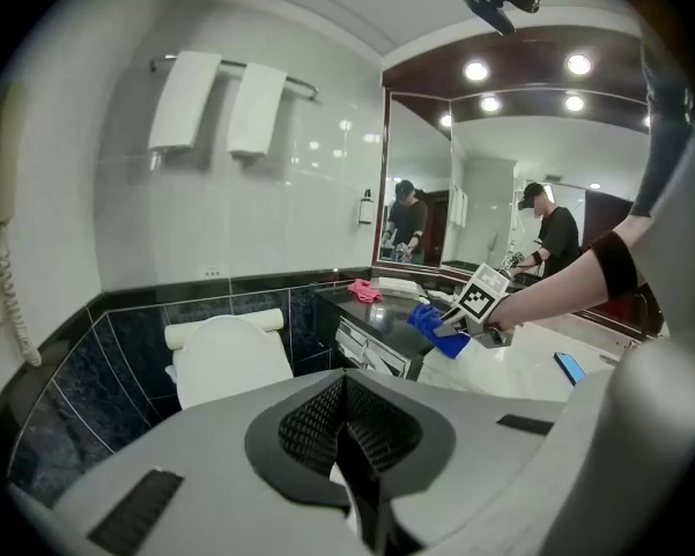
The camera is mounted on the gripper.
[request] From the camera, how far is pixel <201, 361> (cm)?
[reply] approximately 35.0 cm
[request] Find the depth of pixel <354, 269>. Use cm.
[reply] approximately 90.2 cm
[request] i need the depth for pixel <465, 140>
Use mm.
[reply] approximately 1405 mm
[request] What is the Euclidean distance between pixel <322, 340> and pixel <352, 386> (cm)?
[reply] approximately 74.5 cm
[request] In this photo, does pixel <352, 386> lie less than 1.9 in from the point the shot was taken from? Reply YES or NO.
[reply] NO
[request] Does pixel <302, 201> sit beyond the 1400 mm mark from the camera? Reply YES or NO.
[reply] NO
